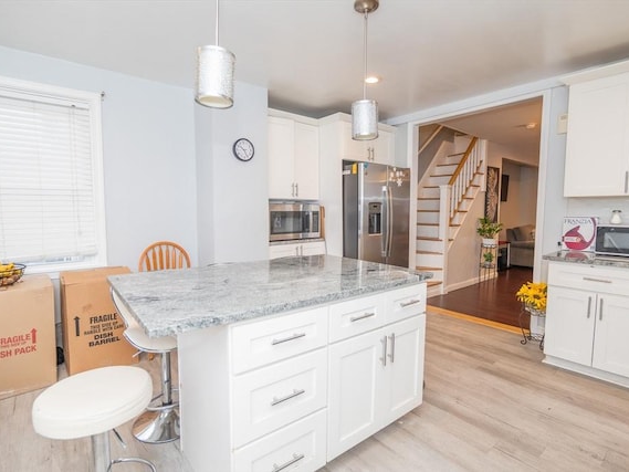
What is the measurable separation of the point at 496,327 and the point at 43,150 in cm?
458

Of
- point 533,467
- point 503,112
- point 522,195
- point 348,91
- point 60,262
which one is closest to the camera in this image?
point 533,467

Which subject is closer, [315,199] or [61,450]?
[61,450]

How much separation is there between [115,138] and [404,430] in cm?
322

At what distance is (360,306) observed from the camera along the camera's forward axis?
1.61 meters

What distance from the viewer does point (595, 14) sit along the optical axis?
2125 mm

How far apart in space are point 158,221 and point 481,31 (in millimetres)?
3088

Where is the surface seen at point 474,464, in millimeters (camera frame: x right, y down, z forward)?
(787, 1125, 1661)

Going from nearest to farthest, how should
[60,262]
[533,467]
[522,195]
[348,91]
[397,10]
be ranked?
[533,467] → [397,10] → [60,262] → [348,91] → [522,195]

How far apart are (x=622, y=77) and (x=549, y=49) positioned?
0.56 meters

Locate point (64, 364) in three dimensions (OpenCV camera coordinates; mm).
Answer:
(-2029, 1040, 2666)

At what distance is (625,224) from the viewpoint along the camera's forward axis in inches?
110

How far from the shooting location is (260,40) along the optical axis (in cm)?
239

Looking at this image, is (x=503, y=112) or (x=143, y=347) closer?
(x=143, y=347)

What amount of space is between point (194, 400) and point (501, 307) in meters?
4.06

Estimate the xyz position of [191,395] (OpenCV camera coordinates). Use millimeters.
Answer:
(-567, 735, 1530)

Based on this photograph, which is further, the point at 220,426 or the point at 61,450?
the point at 61,450

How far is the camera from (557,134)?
316cm

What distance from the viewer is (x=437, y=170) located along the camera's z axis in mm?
6039

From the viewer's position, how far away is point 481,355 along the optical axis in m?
2.92

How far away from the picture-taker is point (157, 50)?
2528 millimetres

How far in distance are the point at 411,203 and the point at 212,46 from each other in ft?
12.2

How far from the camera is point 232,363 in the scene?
1.21 m
